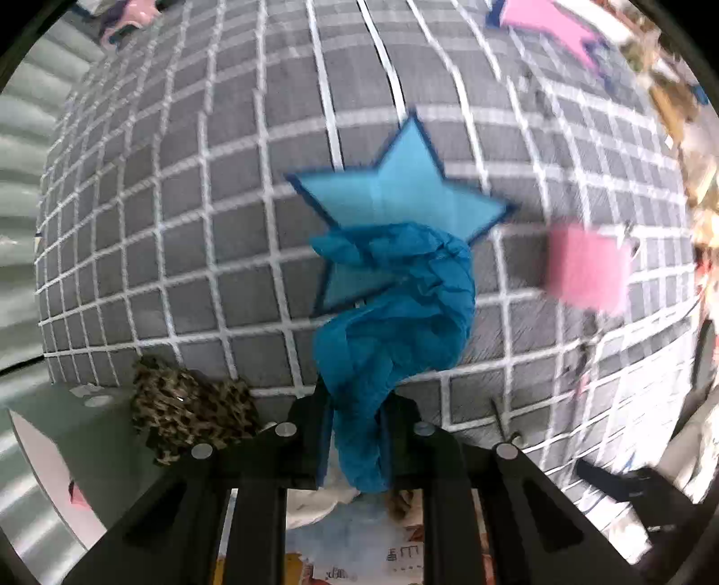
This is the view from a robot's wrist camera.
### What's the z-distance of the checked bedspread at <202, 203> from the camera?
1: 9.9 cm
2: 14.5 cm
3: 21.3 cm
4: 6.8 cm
2

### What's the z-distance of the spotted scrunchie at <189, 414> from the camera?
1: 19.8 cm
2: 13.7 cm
2

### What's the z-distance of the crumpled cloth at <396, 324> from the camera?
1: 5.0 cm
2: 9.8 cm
2

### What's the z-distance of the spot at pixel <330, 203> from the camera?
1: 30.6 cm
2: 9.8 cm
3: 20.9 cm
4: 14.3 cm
4

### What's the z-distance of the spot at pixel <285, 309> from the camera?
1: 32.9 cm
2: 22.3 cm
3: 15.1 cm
3

